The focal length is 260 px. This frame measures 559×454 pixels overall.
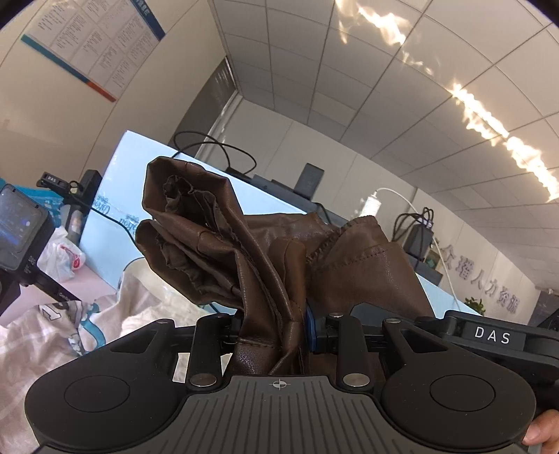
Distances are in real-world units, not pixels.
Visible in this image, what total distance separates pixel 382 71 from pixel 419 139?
1.086m

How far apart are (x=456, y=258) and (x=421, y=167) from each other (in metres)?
1.936

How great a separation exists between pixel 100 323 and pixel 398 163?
13.370ft

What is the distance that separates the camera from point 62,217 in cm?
40.8

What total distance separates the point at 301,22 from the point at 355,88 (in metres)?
0.964

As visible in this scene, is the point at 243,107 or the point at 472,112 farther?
the point at 243,107

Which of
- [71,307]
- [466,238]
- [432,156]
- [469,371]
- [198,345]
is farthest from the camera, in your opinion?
[466,238]

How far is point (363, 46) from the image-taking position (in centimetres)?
166.5

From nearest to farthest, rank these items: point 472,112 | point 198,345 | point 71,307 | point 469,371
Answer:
point 469,371
point 198,345
point 71,307
point 472,112

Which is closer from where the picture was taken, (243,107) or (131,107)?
(131,107)

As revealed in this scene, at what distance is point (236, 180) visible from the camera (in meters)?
0.382

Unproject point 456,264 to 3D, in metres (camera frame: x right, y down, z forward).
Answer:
(3.164, 0.434, 3.927)

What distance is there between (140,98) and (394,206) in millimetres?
3899

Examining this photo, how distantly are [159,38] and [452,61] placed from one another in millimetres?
2358

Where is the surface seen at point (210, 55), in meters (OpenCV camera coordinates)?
(-0.833, -2.173, 2.422)

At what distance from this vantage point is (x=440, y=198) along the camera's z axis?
373.8 centimetres

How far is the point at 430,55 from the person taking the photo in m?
1.336

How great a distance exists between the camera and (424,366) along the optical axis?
0.061 metres

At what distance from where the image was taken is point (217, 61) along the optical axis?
2632mm

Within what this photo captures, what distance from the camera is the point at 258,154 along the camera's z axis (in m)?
3.992

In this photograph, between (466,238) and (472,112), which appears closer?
(472,112)

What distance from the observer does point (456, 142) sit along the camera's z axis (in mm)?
2178

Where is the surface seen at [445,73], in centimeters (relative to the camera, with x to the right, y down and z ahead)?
(128.8, -130.2, 142.3)
